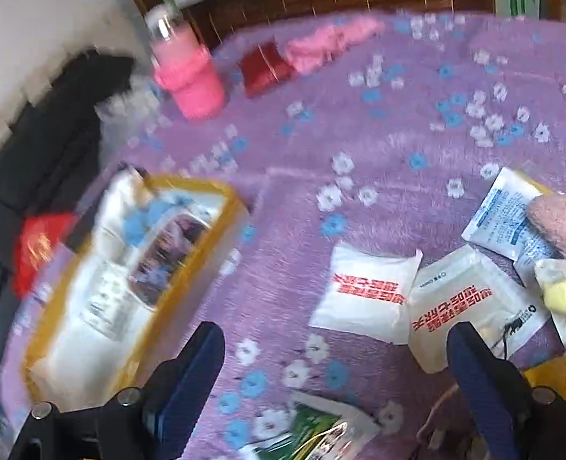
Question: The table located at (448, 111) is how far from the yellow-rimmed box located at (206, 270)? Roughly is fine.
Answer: ~31 centimeters

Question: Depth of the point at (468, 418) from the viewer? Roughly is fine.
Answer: ~16 centimeters

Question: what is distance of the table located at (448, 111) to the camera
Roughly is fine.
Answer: ~33 centimeters

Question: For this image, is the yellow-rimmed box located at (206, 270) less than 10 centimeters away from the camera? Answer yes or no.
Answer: no

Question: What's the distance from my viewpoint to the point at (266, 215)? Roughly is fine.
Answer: ~33 centimeters

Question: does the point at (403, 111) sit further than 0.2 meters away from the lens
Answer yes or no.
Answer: yes

